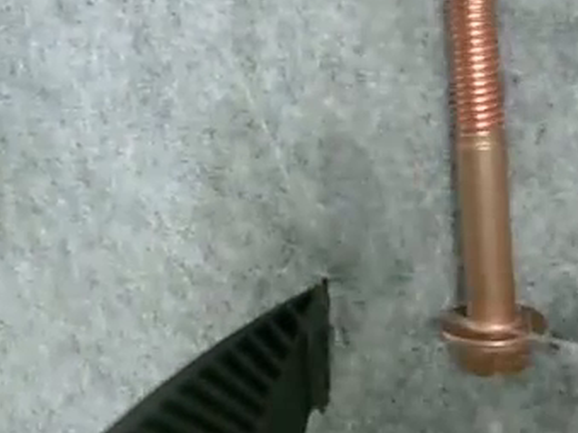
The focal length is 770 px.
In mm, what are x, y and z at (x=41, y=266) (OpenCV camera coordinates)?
(-81, 16, 264)

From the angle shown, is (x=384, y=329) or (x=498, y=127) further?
(x=384, y=329)

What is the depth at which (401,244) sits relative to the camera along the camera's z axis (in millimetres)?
179

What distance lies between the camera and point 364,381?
0.652 ft

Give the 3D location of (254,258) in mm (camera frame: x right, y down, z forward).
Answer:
(-9, 11, 208)

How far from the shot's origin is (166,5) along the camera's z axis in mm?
197

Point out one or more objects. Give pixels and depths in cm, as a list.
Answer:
- bolt (478, 167): 15.2 cm

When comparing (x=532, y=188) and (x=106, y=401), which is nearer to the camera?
(x=532, y=188)

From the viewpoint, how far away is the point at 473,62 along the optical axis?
14.7 centimetres

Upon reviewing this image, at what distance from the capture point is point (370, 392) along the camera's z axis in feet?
0.652

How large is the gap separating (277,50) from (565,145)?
71mm

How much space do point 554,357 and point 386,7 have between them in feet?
0.276

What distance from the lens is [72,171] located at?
0.785ft

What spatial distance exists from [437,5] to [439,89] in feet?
0.057

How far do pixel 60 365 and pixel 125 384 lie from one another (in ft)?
0.103

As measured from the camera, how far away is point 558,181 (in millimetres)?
152

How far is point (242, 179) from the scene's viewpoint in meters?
0.201
